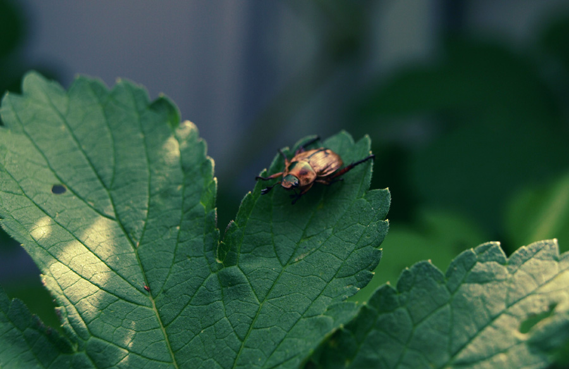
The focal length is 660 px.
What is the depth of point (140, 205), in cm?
8.9
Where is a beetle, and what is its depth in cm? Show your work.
Pixel: (310, 169)
Edges: (255, 178), (375, 156)
Apparent size = sqrt((375 - 255)^2 + (178 - 156)^2) = 122 px
Actual size: about 1.8 cm
Depth = focal length * actual size / apparent size = 660 * 1.8 / 122 = 9.7 cm
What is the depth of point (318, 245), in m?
0.086
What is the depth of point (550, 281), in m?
0.075
